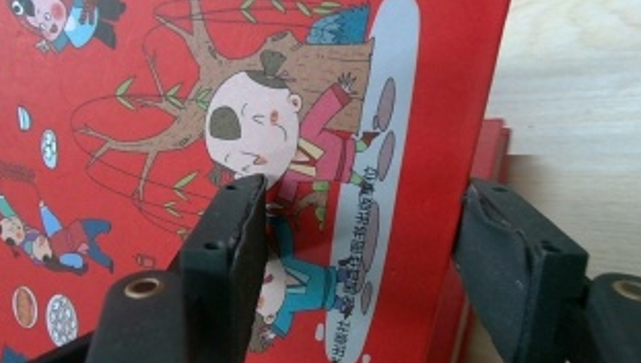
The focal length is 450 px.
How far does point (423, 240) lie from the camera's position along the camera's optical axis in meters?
0.092

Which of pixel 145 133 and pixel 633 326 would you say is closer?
pixel 633 326

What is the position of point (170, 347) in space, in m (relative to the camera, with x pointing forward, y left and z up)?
(0.054, 0.018, -0.020)

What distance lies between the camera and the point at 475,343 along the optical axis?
0.161 metres

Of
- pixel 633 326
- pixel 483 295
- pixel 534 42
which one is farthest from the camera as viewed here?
pixel 534 42

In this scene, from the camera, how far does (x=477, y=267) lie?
0.274 feet

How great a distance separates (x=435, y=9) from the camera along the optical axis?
81 millimetres

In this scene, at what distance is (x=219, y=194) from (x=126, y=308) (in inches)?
1.17

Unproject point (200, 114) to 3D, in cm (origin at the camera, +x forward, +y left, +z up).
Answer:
(9.6, 2.6, 1.4)

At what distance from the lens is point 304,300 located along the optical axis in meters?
0.101

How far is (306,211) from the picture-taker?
0.315ft

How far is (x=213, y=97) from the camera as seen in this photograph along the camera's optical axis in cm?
9.5

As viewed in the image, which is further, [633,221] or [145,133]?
[633,221]

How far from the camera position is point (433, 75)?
0.274 feet

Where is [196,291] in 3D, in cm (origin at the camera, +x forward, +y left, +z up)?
(6.8, 1.9, -1.7)

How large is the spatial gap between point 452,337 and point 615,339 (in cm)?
10.6

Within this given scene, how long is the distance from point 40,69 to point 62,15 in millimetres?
14

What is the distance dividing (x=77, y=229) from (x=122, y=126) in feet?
0.106

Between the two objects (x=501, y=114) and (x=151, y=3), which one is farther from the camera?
(x=501, y=114)

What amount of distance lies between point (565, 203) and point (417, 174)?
0.309 ft

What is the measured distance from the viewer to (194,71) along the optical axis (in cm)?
9.4

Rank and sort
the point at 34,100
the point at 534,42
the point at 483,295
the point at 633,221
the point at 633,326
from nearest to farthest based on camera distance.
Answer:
the point at 633,326, the point at 483,295, the point at 34,100, the point at 633,221, the point at 534,42
